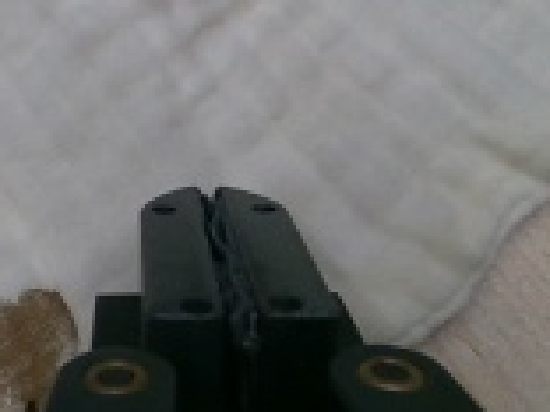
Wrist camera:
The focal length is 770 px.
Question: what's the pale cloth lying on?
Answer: It's lying on a light beige surface, which shows at the lower right.

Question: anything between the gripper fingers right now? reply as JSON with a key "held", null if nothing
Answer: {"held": null}

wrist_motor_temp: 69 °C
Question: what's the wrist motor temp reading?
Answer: 69 °C

Question: please estimate depth for the spot at pixel (375, 322)
Answer: Around 11.0 centimeters

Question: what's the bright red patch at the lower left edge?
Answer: There's no red patch there; the one at the lower left is brown.

